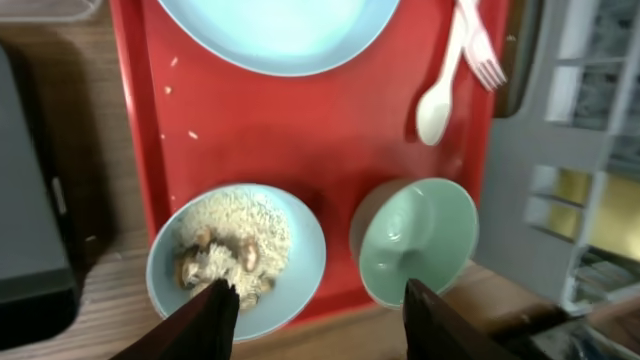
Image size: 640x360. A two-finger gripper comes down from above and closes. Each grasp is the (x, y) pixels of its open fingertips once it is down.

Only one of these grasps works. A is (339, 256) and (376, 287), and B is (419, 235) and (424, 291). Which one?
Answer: B

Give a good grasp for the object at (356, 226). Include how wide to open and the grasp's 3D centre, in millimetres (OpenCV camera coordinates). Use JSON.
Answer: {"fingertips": [[317, 263], [377, 247]], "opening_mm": 56, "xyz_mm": [24, 64, 279]}

